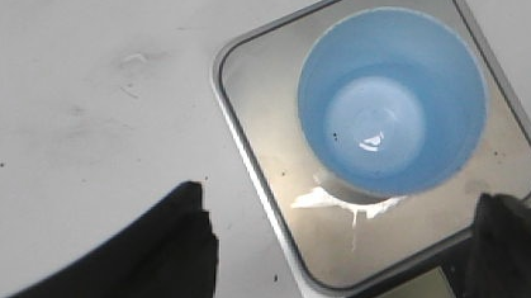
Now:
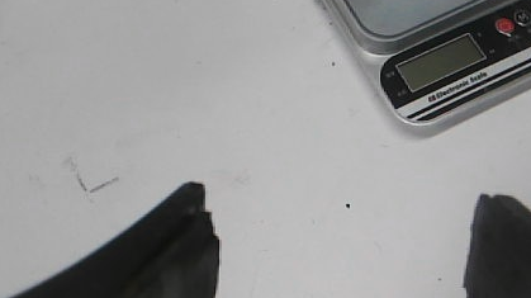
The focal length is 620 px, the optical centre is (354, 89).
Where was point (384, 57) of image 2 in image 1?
out of view
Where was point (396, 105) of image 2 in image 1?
out of view
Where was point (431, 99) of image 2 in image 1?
out of view
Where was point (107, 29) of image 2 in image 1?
out of view
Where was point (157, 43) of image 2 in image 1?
[60, 246]
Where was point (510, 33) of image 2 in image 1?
hidden
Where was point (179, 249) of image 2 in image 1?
on the gripper
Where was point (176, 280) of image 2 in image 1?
on the gripper
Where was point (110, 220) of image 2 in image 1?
out of view
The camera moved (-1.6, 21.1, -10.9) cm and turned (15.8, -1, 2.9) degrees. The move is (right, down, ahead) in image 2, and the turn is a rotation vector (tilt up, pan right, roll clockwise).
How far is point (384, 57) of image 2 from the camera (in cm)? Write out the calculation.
In image 1: out of view, so can't triangulate
Depth by eye ≈ 38.6 cm
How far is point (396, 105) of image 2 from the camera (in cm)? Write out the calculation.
In image 1: out of view, so can't triangulate
Depth by eye ≈ 37.1 cm
